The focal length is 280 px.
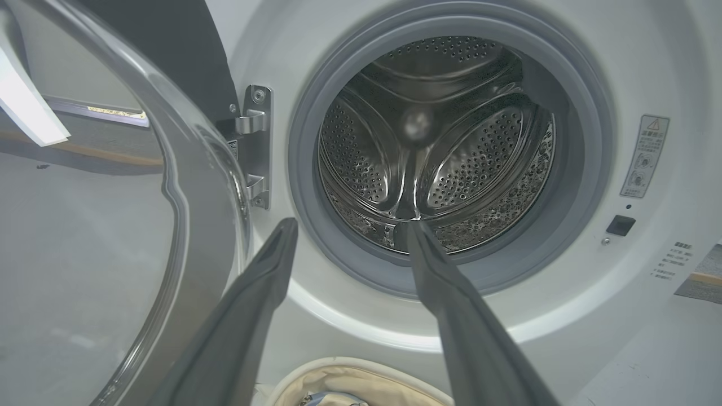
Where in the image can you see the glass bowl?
[169,170]

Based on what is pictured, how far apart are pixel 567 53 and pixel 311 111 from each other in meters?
0.233

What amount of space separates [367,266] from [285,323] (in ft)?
0.503

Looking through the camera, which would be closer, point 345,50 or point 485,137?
point 345,50

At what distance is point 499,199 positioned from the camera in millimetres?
623

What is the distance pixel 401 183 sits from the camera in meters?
0.723

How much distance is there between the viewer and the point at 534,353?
0.368 metres

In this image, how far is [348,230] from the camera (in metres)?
0.410

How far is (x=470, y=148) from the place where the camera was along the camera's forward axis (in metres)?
0.645

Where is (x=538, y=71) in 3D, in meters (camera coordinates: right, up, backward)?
(0.176, 0.122, -0.264)

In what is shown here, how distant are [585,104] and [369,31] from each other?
203mm

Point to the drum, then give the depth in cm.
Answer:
(434, 140), 65.5 cm

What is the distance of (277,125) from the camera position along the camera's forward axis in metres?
0.294

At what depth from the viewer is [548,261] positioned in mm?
324

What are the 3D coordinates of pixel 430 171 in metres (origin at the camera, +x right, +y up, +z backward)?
(0.178, 0.060, -0.692)

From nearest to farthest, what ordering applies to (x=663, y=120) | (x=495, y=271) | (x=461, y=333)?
(x=461, y=333)
(x=663, y=120)
(x=495, y=271)

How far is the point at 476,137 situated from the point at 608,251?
0.380m

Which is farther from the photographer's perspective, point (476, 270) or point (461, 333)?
point (476, 270)

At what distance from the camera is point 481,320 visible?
6.7 cm
